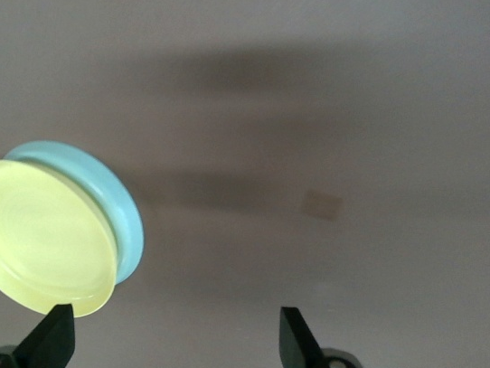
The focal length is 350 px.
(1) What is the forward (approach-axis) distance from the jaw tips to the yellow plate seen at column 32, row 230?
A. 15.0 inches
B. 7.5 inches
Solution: B
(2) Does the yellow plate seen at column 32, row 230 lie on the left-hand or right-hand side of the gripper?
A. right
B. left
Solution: B
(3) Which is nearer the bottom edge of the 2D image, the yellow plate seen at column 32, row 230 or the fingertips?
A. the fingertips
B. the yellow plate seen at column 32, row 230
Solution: A
